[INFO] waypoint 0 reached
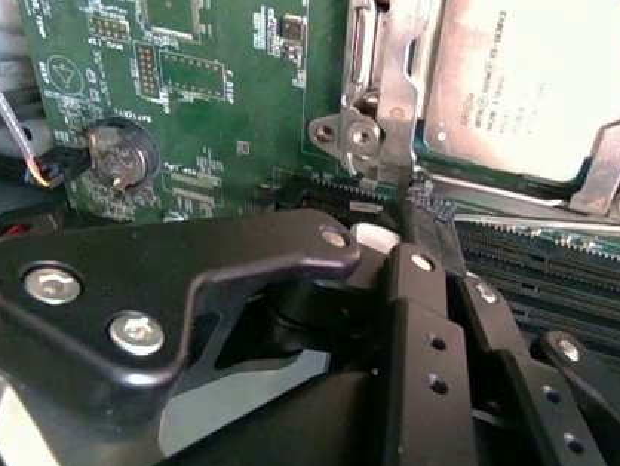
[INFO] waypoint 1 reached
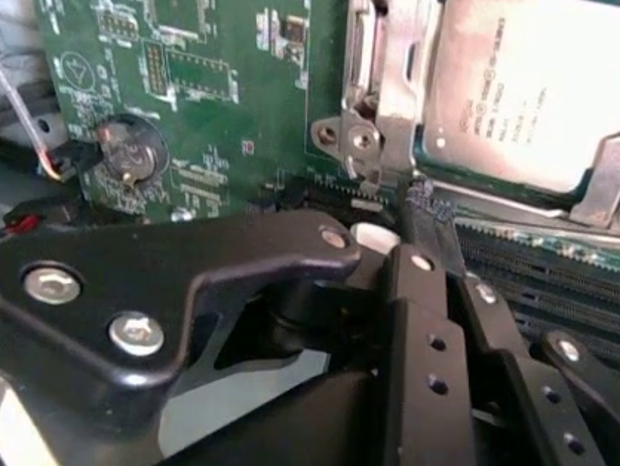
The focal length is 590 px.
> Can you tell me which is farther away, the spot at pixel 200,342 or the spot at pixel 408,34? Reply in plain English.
The spot at pixel 408,34.
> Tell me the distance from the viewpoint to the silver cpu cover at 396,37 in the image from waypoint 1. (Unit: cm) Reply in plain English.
About 13.1cm.
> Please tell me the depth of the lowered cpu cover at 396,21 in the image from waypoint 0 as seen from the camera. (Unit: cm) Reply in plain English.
The depth is 13.1cm.
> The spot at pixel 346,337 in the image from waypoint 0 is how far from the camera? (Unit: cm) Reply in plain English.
About 11.3cm.
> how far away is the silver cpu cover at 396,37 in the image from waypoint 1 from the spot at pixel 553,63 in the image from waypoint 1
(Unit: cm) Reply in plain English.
Close to 3.5cm.
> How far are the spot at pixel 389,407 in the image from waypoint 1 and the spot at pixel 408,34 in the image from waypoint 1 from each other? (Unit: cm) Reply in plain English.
About 8.7cm, straight-line.
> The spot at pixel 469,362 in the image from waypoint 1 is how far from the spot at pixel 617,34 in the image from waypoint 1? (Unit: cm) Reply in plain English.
Estimated: 7.0cm.
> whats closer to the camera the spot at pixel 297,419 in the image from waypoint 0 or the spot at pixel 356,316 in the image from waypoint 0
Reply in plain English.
The spot at pixel 297,419 in the image from waypoint 0 is nearer.
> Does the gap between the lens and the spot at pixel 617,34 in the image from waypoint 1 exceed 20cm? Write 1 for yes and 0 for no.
0
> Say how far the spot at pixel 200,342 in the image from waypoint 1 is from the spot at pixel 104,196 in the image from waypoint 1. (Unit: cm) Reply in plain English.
I get 13.9cm.
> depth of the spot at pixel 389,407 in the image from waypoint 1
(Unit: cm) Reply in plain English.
Roughly 7.4cm from the viewpoint.
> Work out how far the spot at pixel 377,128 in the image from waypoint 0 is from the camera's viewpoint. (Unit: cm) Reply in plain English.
14.9cm or so.
